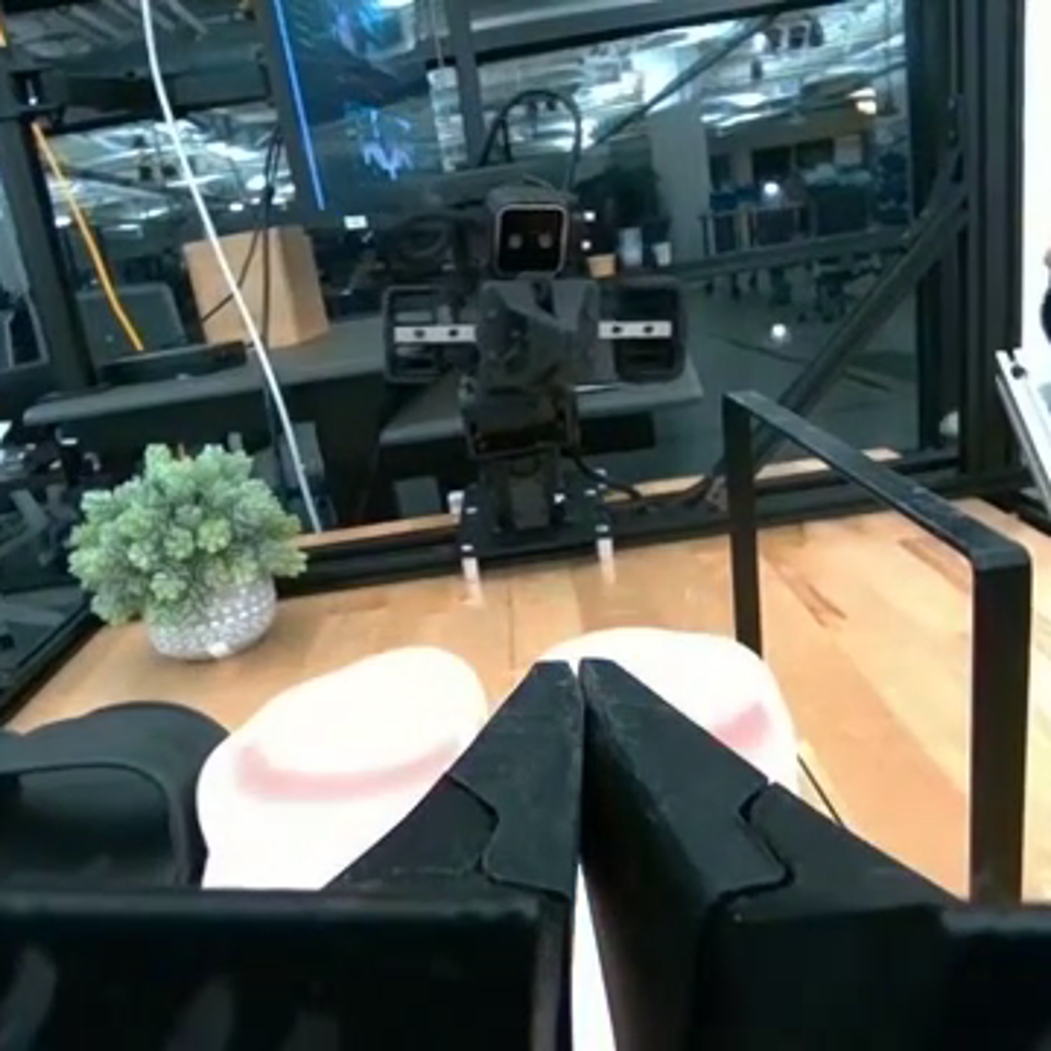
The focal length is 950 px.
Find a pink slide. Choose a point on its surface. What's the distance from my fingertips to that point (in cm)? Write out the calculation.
Where the fingertips would meet: pixel (572, 701), depth ≈ 11.0 cm
Pink slide: pixel (331, 763), depth ≈ 32.4 cm
Forward = object depth - fingertip depth = 32.4 - 11.0 = 21.4 cm
Right of the fingertips ≈ -6.3 cm
Down from the fingertips ≈ 5.9 cm
Distance = √(forward² + right² + down²) = √(21.4² + (-6.3)² + 5.9²) = 23.1 cm
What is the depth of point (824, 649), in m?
0.550
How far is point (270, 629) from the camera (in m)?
0.720
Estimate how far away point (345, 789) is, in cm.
32.1
